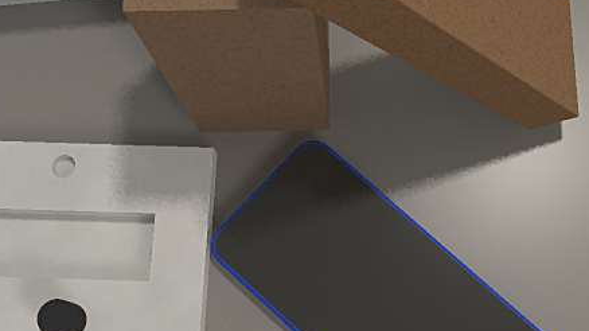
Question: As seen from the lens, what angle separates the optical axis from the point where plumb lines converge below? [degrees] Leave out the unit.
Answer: 18

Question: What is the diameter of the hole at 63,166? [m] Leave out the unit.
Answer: 0.01

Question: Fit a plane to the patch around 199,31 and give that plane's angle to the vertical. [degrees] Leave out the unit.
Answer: 0

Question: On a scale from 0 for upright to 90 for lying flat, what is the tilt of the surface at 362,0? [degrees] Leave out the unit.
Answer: 0

